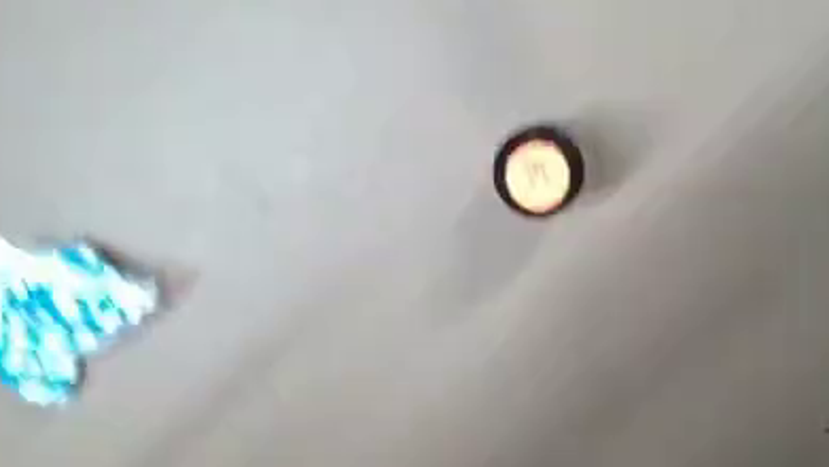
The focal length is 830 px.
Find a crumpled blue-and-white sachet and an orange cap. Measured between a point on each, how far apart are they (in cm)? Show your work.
Crumpled blue-and-white sachet: at (43, 313), depth ~ 49.6 cm
Orange cap: at (539, 175), depth ~ 38.0 cm
Offset in the image plane ~ 29.8 cm
Depth offset = 49.6 - 38.0 = 11.6 cm
Total distance = sqrt(offset in the image plane**2 + depth offset**2) = sqrt(29.8**2 + 11.6**2) = 32.0 cm
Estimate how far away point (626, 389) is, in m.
0.497
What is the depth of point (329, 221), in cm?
48.2
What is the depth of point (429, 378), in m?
0.504
